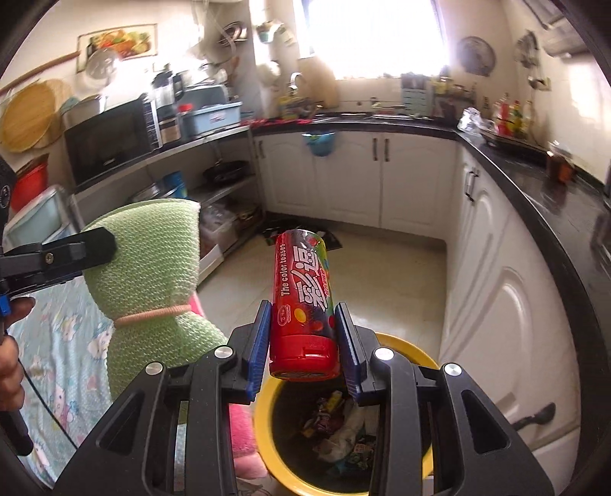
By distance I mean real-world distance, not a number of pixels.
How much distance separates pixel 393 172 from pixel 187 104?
132.0cm

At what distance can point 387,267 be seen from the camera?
4.083ft

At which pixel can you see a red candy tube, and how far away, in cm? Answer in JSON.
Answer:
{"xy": [304, 294], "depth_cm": 11.5}

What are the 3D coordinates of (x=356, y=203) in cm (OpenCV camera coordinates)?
(32.3, -29.1, 138.0)

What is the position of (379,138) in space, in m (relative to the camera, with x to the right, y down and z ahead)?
(0.399, -0.591, 1.087)

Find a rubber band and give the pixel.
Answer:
(153, 313)

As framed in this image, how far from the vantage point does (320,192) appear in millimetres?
1460

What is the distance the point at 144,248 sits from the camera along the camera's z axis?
0.324 feet

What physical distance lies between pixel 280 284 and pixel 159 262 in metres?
0.06

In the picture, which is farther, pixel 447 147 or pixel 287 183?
pixel 287 183

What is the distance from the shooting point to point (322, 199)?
1.48 m

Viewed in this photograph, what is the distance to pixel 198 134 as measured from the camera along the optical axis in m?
1.13

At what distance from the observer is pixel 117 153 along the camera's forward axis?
0.67 meters

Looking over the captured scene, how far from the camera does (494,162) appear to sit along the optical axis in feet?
1.11

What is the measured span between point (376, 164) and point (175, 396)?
1.31 meters

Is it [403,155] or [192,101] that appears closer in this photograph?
[403,155]

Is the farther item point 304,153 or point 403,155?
point 304,153

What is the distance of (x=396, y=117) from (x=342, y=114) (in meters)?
0.47

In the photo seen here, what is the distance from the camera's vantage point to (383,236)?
142.7cm

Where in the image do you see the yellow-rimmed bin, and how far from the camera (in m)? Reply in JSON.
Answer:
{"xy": [267, 439], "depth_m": 0.224}

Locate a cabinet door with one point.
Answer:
(508, 324)
